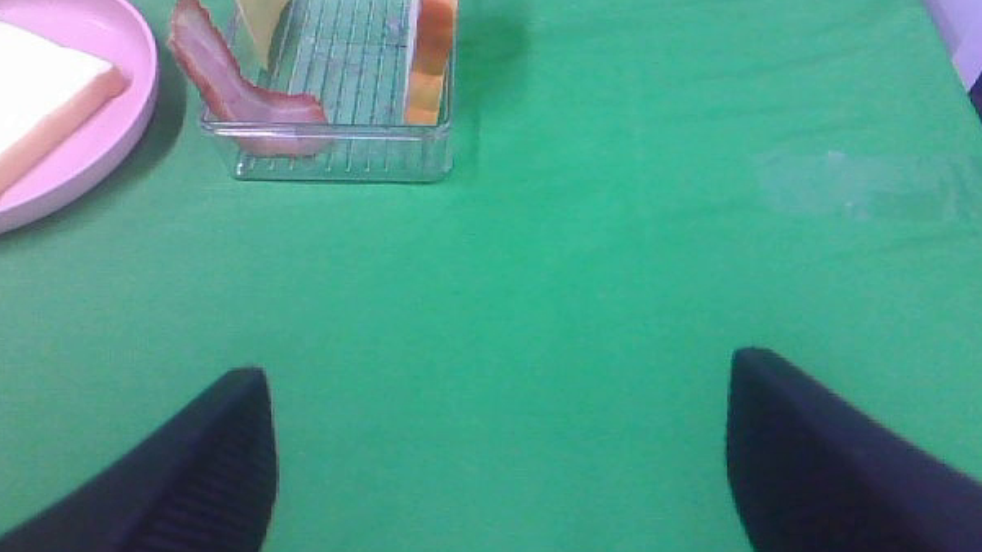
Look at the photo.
From the tips of the fingers, how far is it to the white bread slice, in mm? Digits only. 445
quick check: the bacon strip at (x=200, y=48) left or right of the tool tip left
Along the approach axis only, how far from the fingertips to the bacon strip at (x=200, y=48), in mm? Digits only. 330
